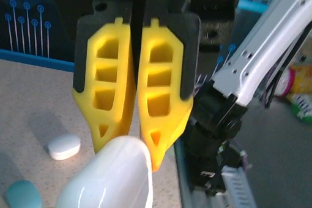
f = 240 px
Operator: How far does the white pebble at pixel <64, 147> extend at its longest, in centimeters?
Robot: ~6.2 centimeters
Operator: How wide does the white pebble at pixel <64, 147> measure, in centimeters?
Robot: ~4.4 centimeters
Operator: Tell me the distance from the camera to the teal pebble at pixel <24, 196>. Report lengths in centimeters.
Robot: ~33.3 centimeters
